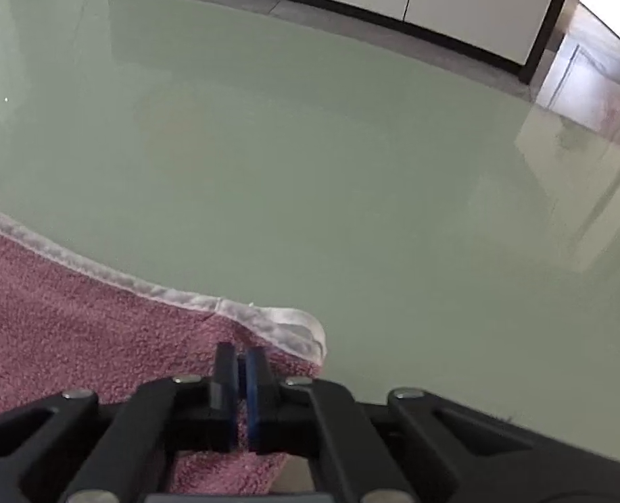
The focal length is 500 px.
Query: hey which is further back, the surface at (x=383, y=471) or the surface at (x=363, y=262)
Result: I'd go with the surface at (x=363, y=262).
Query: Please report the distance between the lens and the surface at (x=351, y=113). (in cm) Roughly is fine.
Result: It's 32 cm away.
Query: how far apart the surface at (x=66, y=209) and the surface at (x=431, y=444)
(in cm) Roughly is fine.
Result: approx 22 cm
